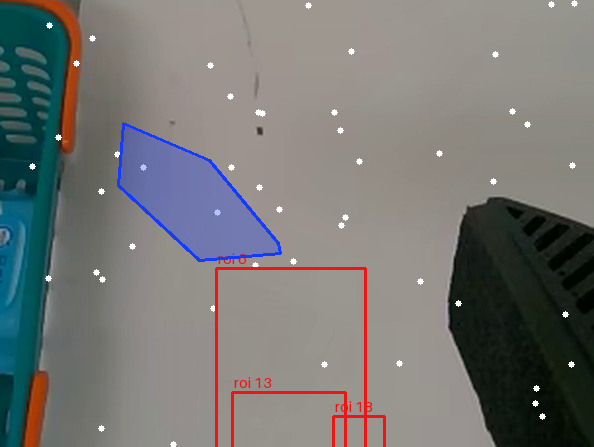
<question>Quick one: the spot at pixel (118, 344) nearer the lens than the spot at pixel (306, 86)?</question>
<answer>yes</answer>
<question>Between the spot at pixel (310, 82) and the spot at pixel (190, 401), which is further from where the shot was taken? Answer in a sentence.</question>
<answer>Of the spot at pixel (190, 401) and the spot at pixel (310, 82), the one sitting further away is the spot at pixel (310, 82).</answer>
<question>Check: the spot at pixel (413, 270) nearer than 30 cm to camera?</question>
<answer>no</answer>
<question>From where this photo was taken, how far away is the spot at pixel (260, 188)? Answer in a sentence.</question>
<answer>The spot at pixel (260, 188) is at a depth of 48.7 cm.</answer>
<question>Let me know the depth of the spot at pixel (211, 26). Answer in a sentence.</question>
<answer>The camera is separated from the spot at pixel (211, 26) by 53.1 cm.</answer>
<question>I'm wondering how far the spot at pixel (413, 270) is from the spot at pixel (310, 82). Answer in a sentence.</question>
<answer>Measured in 3D, the distance from the spot at pixel (310, 82) to the spot at pixel (413, 270) is 14.6 cm.</answer>
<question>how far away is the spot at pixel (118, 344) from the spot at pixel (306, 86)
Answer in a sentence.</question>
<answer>As the crow flies, the spot at pixel (306, 86) to the spot at pixel (118, 344) is 21.1 cm.</answer>
